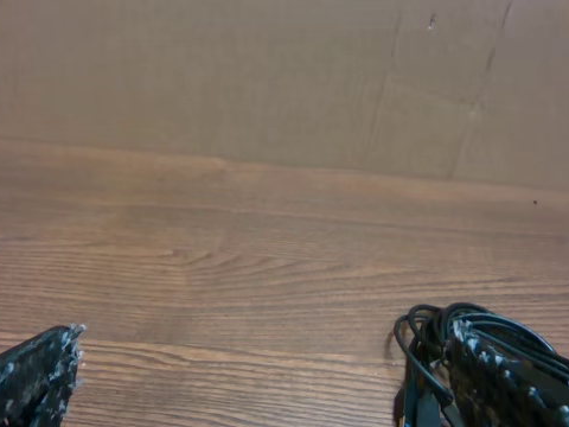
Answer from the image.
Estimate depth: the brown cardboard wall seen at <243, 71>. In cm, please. 54.9 cm.
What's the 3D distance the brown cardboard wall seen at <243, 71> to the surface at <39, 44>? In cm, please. 28.6 cm.
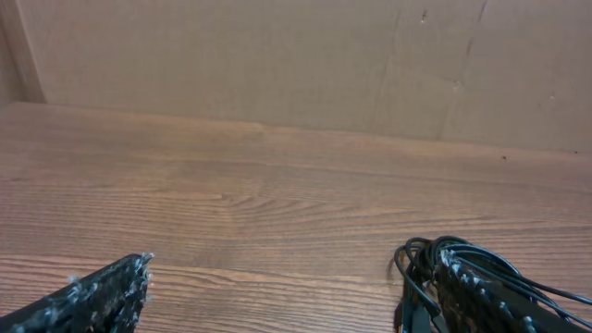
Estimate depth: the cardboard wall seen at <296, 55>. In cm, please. 55.0 cm.
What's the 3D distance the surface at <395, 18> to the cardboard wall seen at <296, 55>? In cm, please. 18.4 cm.
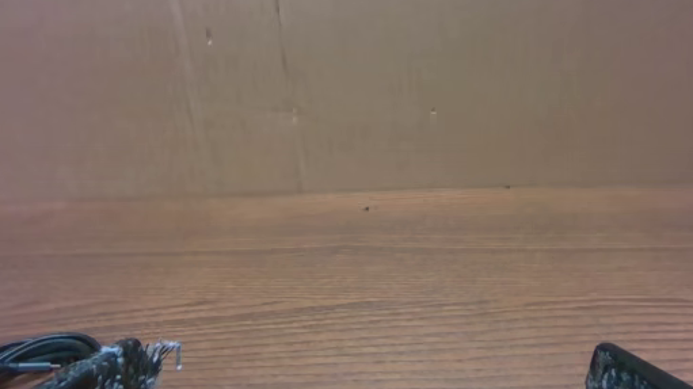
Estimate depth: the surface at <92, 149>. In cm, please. 68.1 cm.
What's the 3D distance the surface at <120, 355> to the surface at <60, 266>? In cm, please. 53.8 cm.
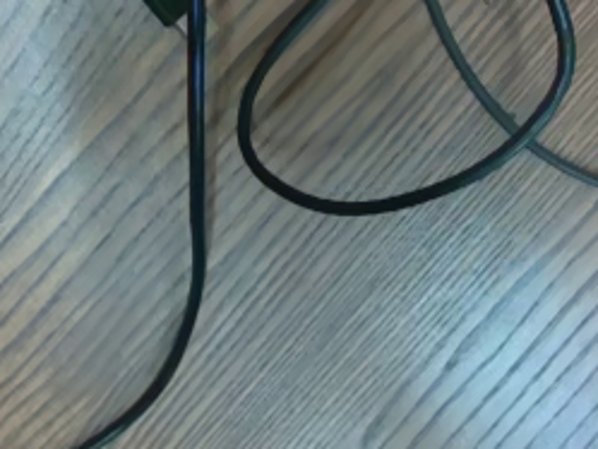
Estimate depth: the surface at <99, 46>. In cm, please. 26.7 cm.
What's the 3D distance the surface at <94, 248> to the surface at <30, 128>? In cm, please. 5.1 cm.
